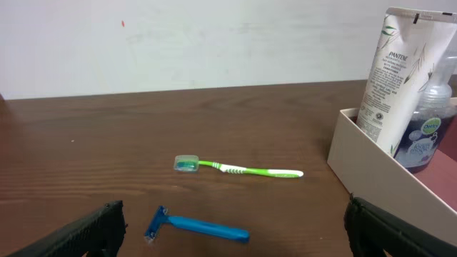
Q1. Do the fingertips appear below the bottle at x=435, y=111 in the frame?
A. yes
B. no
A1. A

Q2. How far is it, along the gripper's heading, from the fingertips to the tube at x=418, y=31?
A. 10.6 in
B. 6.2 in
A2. B

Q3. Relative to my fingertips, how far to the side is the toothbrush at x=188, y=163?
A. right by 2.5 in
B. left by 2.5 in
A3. B

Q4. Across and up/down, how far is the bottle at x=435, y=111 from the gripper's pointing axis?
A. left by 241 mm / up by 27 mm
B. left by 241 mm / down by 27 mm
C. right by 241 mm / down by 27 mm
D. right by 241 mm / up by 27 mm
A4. C

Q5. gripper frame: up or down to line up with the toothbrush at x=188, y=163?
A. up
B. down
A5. B

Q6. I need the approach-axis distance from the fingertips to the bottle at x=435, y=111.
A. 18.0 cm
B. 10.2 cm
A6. A

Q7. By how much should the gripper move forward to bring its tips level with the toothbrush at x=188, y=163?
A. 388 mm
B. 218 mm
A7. B

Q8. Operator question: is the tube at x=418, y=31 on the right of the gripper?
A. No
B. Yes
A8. B

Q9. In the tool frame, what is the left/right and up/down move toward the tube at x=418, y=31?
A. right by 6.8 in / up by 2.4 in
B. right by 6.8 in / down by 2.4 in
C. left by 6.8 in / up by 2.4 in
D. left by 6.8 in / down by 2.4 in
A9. A

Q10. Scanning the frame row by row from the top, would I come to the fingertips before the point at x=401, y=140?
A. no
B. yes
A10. A

